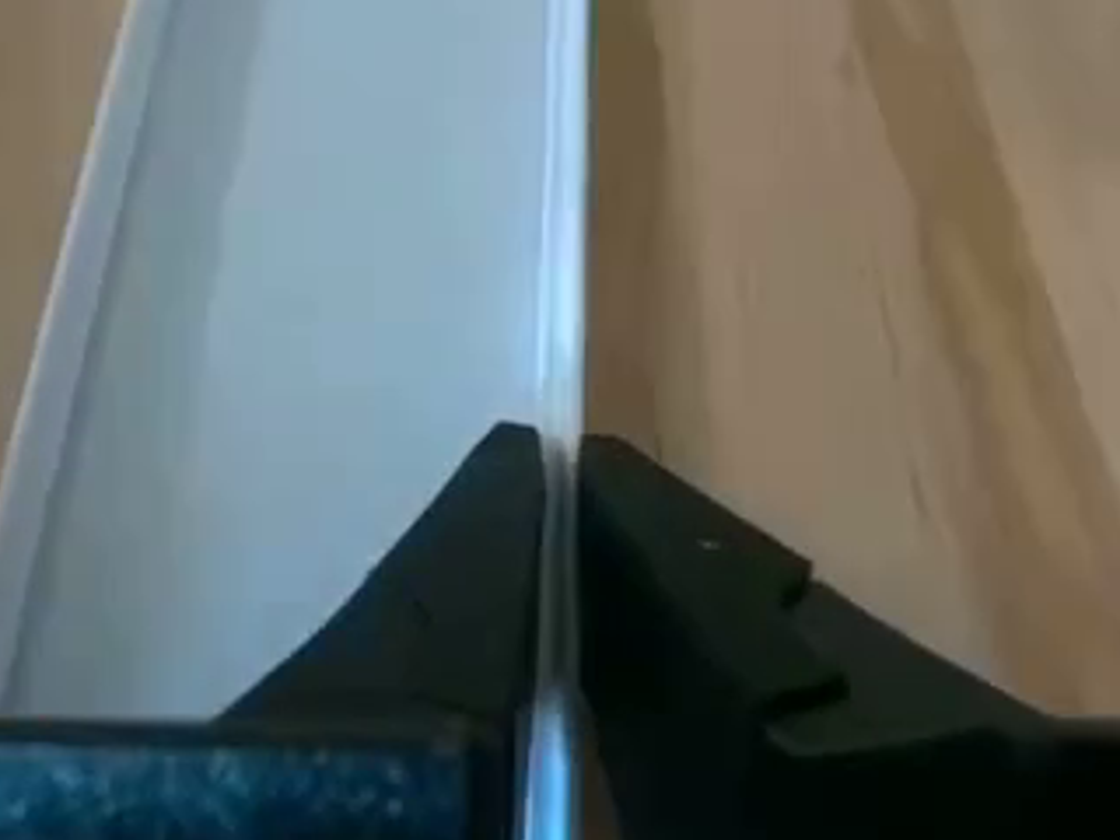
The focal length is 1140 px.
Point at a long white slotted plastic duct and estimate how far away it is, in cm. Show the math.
Location: (316, 295)
Opposite edges: (61, 266), (582, 278)
Apparent size = √((582 - 61)² + (278 - 266)²) = 521 px
Real size ≈ 5.3 cm
Depth = focal length · real size / apparent size = 1140 · 5.3 / 521 = 11.6 cm
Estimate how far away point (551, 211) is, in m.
0.12
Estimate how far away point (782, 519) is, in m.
0.11
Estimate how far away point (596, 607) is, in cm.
8.8
